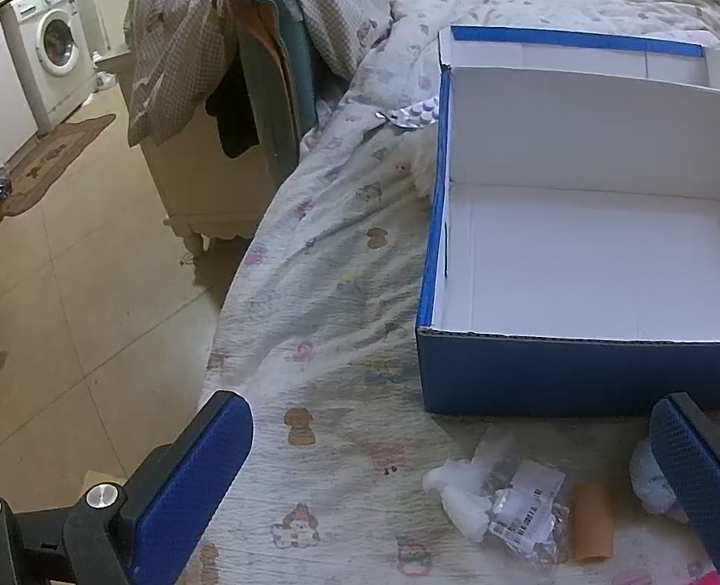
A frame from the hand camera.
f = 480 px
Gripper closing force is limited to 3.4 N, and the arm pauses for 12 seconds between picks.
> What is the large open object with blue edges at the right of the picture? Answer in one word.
Box
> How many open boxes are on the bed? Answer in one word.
One
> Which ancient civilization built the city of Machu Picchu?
Machu Picchu was built by the Inca civilization.
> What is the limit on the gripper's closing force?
The gripper's closing force is limited to 3.4 N.
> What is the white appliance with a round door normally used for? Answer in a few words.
Washing clothes
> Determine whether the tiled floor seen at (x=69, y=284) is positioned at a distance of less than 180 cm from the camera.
Yes
